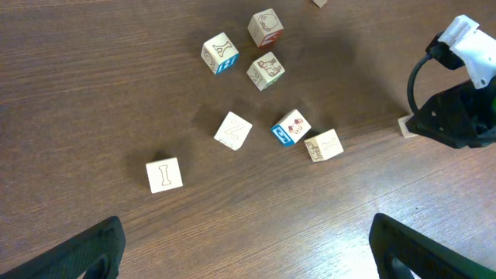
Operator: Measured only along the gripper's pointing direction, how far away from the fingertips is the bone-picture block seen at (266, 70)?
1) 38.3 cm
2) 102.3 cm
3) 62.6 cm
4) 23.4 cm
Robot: 4)
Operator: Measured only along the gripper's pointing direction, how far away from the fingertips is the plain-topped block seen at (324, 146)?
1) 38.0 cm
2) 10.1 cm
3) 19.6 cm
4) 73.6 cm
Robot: 3)
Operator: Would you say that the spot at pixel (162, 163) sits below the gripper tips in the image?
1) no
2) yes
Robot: 1)
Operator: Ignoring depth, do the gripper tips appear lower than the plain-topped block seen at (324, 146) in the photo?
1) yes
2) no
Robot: 1)
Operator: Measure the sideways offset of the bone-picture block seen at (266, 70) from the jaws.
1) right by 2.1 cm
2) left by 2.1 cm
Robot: 1)
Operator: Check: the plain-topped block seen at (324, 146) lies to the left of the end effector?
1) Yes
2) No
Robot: 2)
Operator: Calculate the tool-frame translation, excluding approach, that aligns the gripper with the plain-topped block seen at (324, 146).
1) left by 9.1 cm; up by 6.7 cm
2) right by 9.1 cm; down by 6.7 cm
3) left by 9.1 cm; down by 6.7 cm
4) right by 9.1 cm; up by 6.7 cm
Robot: 2)
